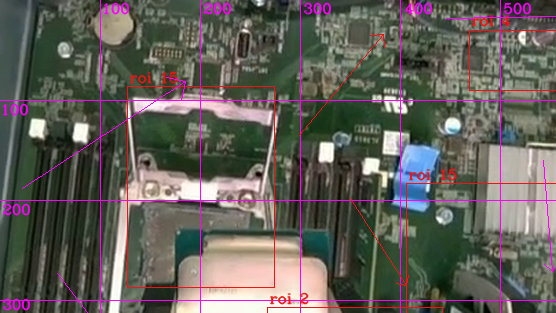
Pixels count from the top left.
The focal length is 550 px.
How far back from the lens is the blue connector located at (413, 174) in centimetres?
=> The distance between the lens and the blue connector located at (413, 174) is 26.4 centimeters.
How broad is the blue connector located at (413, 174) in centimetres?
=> The physical width of the blue connector located at (413, 174) comes out to 1.8 centimeters.
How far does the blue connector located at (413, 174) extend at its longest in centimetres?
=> Tip to tip, the blue connector located at (413, 174) measures about 3.2 centimeters.
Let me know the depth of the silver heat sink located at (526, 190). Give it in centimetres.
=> The distance between the lens and the silver heat sink located at (526, 190) is 25.7 centimeters.
